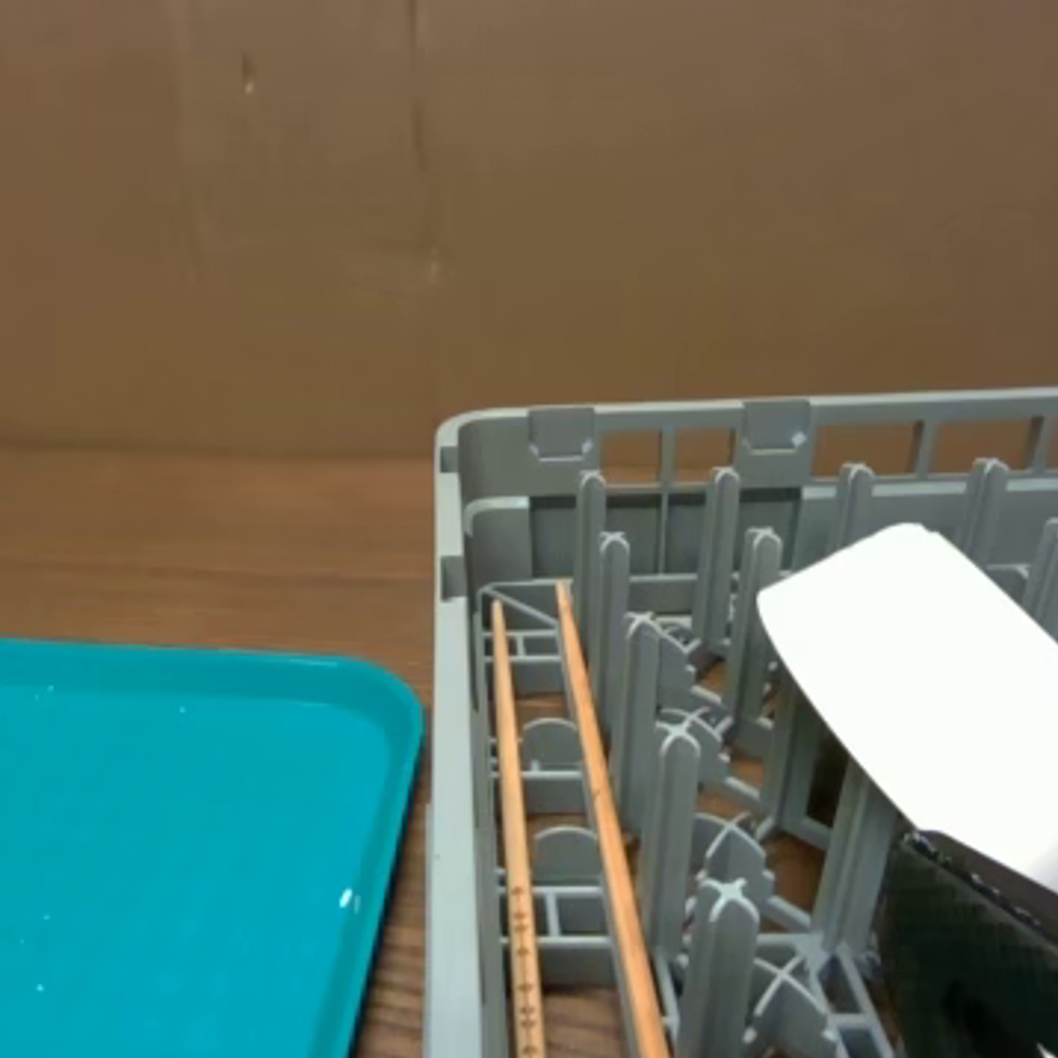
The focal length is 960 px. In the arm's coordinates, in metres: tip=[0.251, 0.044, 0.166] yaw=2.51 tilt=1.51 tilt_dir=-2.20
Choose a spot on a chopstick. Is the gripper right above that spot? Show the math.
Chopstick: at (527, 985)
Where the gripper would land: below the picture
Offset right in the picture ~ 0.020 m
Offset up in the picture ~ 0.098 m
Picture right, in the arm's axes = (cos(yaw), sin(yaw)) = (cos(2.51), sin(2.51)) = (-0.807, 0.590)
Picture up, in the arm's axes = (-sin(yaw), cos(yaw)) = (-0.590, -0.807)
Move = offset right * picture right + offset up * picture up = 0.020 * (-0.807, 0.590) + 0.098 * (-0.590, -0.807) = (-0.074, -0.067) m
Goal = tip + move = (0.251, 0.044) + (-0.074, -0.067) = (0.177, -0.023) m
Length of the move = sqrt((-0.074)**2 + (-0.067)**2) = 0.100 m
Lined up (within 0.02 m)? 0.100 >= 0.02, so no
